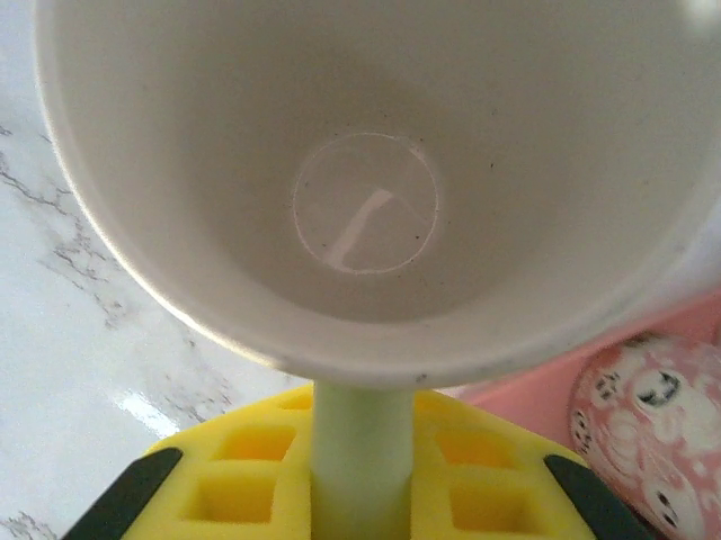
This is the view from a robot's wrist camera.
Depth reading at pixel (356, 180)?
[A] 85 mm
[B] 143 mm
=> B
So how far away from us is the pale green mug @ (366, 203) in this picture?
[A] 91 mm
[B] 37 mm
[C] 58 mm
[D] 143 mm
=> D
does pixel (479, 221) sit further than 50 mm away from the lens
[A] Yes
[B] No
=> A
Determine whether pixel (284, 431) is positioned at a distance of less than 130 mm from the camera.
[A] No
[B] Yes
=> B
please estimate depth for pixel (392, 159)
[A] 73 mm
[B] 276 mm
[C] 142 mm
[D] 38 mm
=> C
What's the as-the-crow-flies distance from the pale green mug @ (366, 203) to pixel (356, 180)?
=> 8 mm
am i right that pixel (685, 502) is further from camera than pixel (38, 155)
[A] Yes
[B] No
=> B
